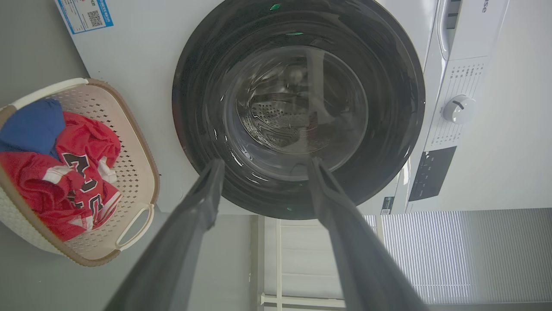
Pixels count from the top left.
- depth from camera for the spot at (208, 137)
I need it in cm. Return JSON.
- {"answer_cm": 46.3}
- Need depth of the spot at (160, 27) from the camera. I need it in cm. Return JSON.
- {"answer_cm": 39.5}
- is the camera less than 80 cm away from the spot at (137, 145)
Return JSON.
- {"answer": true}
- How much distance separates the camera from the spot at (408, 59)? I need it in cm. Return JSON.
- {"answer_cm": 34.2}
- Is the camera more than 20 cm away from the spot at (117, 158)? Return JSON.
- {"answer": true}
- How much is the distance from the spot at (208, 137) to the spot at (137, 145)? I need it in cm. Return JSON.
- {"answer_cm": 16.6}
